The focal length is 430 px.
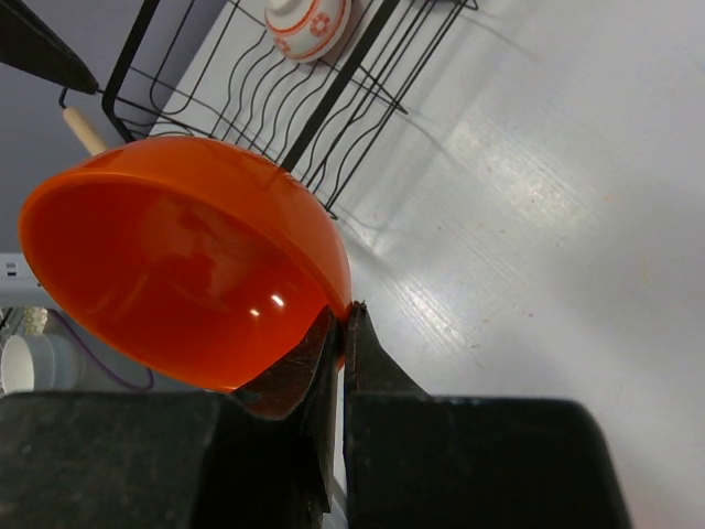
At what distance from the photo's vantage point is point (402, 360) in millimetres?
457

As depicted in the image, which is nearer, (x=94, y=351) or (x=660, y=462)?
(x=660, y=462)

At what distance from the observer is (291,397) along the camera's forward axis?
2.90 inches

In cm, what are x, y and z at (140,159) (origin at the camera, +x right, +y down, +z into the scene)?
(-6.1, -2.8, 11.8)

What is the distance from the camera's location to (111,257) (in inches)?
6.75

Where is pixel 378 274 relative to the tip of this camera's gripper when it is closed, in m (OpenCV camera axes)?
(0.024, -0.005, 0.330)

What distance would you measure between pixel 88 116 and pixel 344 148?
1.508 feet

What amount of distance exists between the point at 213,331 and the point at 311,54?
16.58 inches

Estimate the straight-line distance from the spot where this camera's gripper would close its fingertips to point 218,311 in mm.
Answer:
77

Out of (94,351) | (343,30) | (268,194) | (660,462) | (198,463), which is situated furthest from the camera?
(94,351)

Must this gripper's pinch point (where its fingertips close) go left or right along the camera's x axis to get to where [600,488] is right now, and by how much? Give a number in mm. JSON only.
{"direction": "right", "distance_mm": 22}

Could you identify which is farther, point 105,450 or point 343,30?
point 343,30

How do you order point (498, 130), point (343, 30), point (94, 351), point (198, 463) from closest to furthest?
point (198, 463) < point (498, 130) < point (343, 30) < point (94, 351)

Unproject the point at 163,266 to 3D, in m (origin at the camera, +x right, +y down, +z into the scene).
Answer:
(-0.085, 0.002, 0.186)

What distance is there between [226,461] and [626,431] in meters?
0.408

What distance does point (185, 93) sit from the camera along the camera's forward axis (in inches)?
26.95

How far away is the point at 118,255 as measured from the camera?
173mm

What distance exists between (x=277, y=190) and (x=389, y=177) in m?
0.362

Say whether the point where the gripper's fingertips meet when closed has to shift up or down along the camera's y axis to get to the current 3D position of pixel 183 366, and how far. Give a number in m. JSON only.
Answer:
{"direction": "down", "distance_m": 0.026}

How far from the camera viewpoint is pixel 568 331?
378mm

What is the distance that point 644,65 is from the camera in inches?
14.35

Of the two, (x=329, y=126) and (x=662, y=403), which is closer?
(x=662, y=403)

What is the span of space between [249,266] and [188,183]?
3.34 inches

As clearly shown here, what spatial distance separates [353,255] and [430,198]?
10.9cm

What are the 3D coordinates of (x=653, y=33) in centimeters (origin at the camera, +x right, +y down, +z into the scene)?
(24.8, -19.4, 36.4)

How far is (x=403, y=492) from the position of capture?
0.097 feet

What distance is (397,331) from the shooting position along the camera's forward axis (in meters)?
0.463
